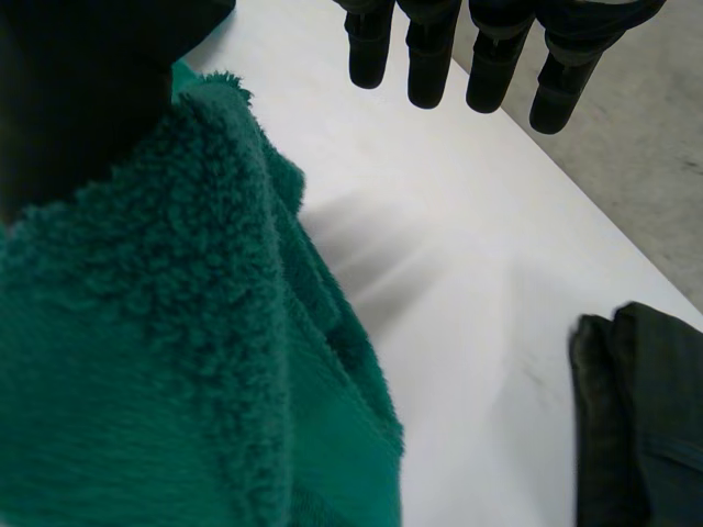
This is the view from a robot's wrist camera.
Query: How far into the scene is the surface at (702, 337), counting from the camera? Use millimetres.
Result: Roughly 289 millimeters
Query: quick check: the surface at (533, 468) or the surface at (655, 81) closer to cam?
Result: The surface at (533, 468)
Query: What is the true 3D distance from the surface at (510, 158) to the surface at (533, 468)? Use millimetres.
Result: Roughly 365 millimeters
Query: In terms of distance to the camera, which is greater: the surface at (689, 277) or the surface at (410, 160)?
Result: The surface at (689, 277)
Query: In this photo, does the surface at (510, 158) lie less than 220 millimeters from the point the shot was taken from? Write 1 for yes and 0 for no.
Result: 0
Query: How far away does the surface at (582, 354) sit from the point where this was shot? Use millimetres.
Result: Roughly 332 millimeters
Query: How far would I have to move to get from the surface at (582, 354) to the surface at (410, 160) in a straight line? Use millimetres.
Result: Roughly 208 millimeters
